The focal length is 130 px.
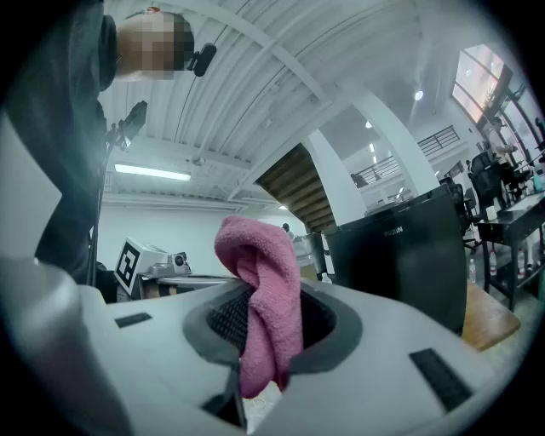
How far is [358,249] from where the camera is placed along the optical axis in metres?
0.340

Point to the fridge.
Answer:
(400, 261)

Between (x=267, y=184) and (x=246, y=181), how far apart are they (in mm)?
560

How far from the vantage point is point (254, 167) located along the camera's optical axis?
7.465 feet

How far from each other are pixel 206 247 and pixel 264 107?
294.7 cm

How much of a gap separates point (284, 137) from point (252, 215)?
8.869ft

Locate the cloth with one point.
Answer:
[261,298]

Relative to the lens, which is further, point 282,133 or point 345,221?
point 282,133

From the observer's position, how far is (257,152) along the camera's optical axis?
7.304ft

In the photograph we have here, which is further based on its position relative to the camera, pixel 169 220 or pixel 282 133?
pixel 169 220

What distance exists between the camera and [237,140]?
6.113 ft

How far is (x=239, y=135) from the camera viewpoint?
5.841 ft

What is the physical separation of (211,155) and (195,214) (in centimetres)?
162.7

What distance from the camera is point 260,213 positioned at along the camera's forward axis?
428.5 cm

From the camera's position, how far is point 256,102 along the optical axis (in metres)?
1.320

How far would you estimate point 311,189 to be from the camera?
2707 millimetres

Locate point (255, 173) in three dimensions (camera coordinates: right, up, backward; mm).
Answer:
(-304, 795, -2382)

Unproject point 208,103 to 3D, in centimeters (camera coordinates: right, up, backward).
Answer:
(-74.7, 132.8, -115.4)
